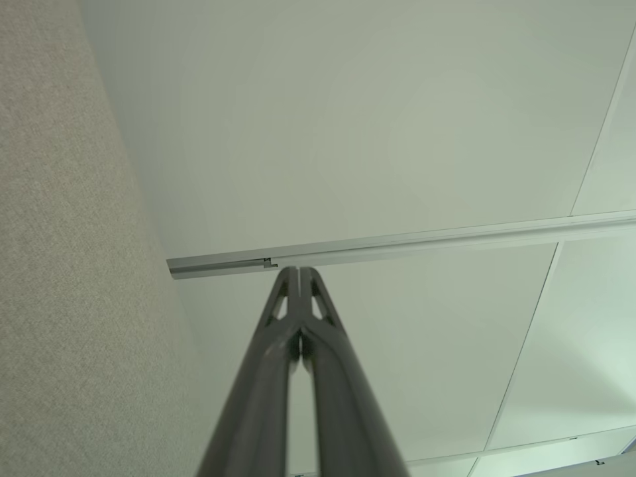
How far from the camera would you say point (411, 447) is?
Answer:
Somewhere near 1.290m.
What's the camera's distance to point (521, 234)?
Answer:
I'd estimate 0.853m.
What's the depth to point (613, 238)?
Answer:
Roughly 0.891m from the viewpoint.
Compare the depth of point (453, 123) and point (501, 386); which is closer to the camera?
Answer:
It's point (453, 123).
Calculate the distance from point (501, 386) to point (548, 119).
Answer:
Approximately 0.943m.
